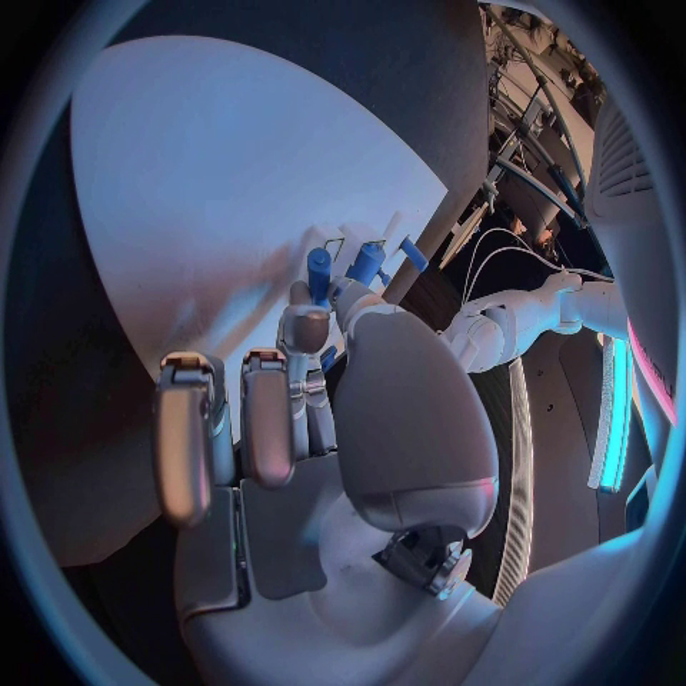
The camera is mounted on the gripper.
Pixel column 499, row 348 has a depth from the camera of 27.2 centimetres.
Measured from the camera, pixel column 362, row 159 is 10.2 centimetres away.
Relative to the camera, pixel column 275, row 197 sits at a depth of 8.2 centimetres.
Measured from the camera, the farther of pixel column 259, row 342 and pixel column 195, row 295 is pixel column 259, row 342.
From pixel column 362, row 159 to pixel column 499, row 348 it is 33.7 centimetres.
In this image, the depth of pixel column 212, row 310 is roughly 9.5 centimetres.
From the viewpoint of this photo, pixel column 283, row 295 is 14.2 centimetres away.
